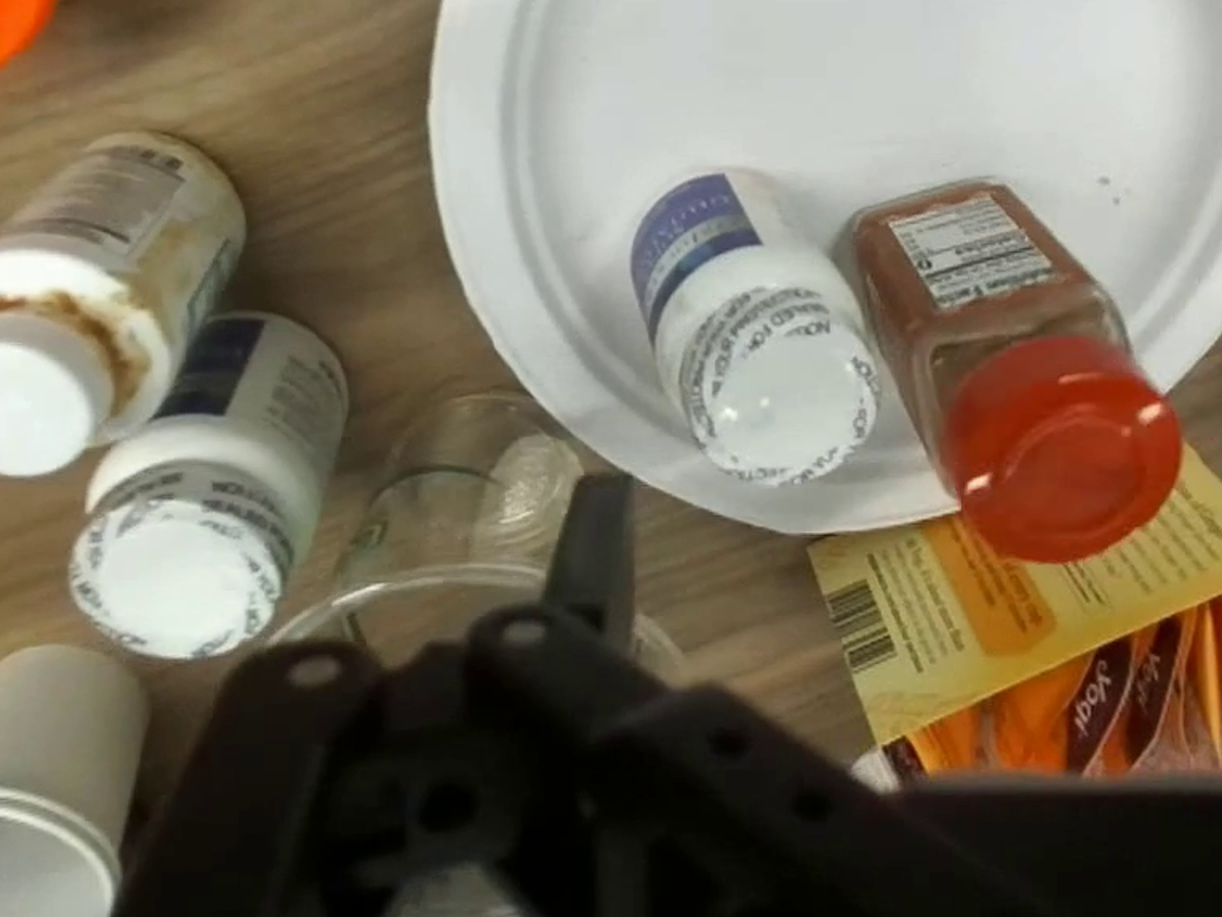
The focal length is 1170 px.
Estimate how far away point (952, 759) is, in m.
0.314
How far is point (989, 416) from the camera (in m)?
0.231
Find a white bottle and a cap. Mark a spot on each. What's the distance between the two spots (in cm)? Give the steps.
White bottle: pixel (66, 312), depth ≈ 21.1 cm
Cap: pixel (16, 384), depth ≈ 19.8 cm
Gap in the image plane ≈ 1.3 cm
Depth gap = 21.1 − 19.8 = 1.3 cm
Distance = √(gap in the image plane² + depth gap²) = √(1.3² + 1.3²) = 1.8 cm
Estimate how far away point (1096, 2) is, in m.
0.291
